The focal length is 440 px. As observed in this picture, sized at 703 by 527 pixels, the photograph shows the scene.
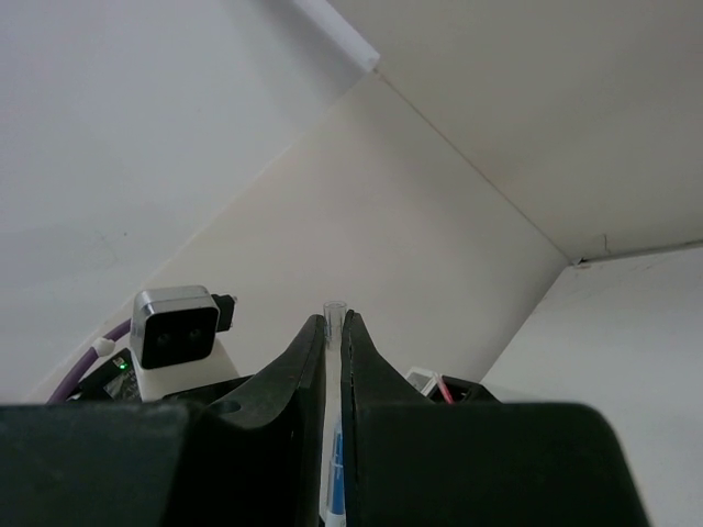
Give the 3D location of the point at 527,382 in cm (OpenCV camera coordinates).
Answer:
(27.4, 18.3, 67.9)

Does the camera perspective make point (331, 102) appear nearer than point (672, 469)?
No

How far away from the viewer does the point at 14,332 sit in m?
0.687

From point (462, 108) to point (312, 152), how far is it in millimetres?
286

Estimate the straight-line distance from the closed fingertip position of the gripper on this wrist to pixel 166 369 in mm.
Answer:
149

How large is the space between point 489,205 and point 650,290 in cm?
34.3

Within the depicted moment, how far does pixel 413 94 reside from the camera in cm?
84.8

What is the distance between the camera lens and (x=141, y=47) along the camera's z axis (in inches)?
31.10

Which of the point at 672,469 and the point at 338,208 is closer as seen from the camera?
the point at 672,469

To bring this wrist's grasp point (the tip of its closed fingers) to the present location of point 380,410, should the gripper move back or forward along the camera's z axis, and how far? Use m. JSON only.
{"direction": "back", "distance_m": 0.116}

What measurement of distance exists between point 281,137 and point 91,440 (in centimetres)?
84.3

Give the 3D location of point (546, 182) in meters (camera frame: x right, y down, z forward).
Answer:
(0.346, -0.150, 0.774)

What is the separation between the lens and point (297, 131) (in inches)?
32.83

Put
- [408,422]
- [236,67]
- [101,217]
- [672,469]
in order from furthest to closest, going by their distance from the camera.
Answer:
[236,67] → [101,217] → [672,469] → [408,422]

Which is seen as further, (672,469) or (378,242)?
(378,242)

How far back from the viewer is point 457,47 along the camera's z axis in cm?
68.2

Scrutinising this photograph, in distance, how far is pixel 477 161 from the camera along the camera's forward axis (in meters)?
0.866

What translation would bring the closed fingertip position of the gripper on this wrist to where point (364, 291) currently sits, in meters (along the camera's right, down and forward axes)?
(0.024, 0.027, 0.654)

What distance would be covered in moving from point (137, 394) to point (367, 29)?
29.74 inches

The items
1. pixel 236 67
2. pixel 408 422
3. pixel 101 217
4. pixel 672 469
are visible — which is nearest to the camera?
pixel 408 422

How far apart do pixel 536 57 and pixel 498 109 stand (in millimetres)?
129

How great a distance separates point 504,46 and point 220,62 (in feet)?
1.697

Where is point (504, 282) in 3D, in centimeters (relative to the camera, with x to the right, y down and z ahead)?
(30.2, 3.3, 86.5)

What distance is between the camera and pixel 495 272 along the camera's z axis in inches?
34.01

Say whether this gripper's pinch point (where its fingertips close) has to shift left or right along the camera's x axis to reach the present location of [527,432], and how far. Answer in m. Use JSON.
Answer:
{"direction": "right", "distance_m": 0.018}

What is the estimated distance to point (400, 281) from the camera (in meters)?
0.820

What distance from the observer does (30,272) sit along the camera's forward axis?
2.305ft
